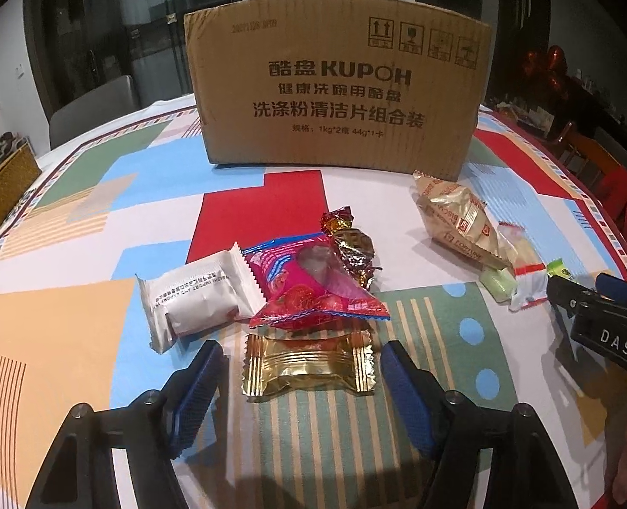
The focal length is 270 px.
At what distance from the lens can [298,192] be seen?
202 mm

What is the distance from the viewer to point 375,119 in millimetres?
187

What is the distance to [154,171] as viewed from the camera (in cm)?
24.6

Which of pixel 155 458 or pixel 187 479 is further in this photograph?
pixel 187 479

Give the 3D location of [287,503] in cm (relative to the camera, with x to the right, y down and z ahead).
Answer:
(-0.9, 10.1, 7.4)

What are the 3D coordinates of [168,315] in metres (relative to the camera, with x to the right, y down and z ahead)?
(-0.065, 0.027, 0.105)

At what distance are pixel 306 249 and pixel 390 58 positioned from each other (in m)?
0.150

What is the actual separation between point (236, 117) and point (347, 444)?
0.765 ft

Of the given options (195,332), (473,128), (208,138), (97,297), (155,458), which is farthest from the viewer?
(208,138)

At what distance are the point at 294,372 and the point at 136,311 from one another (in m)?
0.103

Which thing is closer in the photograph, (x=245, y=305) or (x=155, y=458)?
(x=155, y=458)

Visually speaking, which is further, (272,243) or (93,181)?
(93,181)

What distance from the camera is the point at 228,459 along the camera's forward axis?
3.36 inches

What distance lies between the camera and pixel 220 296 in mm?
116

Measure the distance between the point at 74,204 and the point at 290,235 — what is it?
281 mm

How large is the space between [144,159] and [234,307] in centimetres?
27.6

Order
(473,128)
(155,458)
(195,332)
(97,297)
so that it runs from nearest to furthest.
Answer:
(155,458), (195,332), (97,297), (473,128)

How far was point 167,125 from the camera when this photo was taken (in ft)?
1.189

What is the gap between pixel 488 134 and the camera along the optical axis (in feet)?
1.122

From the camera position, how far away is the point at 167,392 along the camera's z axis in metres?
0.071

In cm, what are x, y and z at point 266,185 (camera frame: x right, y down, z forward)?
(-3.7, -5.6, 21.0)

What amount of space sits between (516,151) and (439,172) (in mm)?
251

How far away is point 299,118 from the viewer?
19.4 cm
